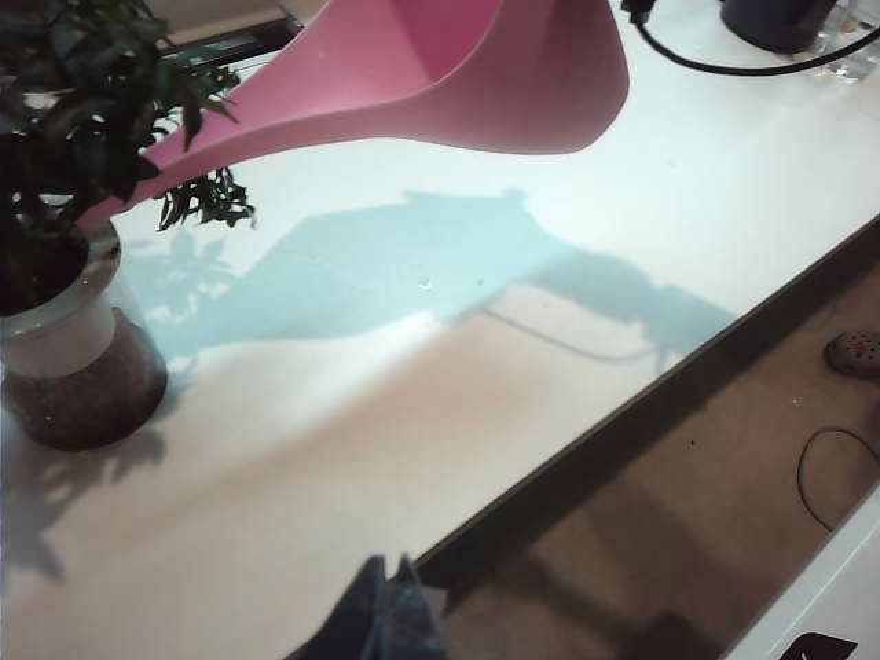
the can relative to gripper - 0.009 metres to the right / 0.035 metres up / 0.281 metres forward.
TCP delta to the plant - 0.123 metres to the left / 0.037 metres up / 0.155 metres forward.
